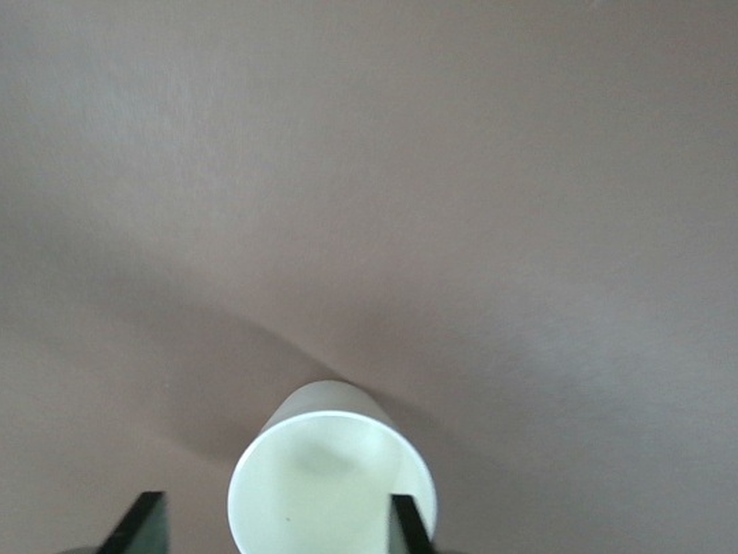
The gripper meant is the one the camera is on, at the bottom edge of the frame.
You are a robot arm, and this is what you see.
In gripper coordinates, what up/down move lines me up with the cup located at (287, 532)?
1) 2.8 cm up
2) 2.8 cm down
2
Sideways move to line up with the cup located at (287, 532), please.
0.1 cm to the right
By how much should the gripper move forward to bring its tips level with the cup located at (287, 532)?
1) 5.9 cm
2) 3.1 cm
1
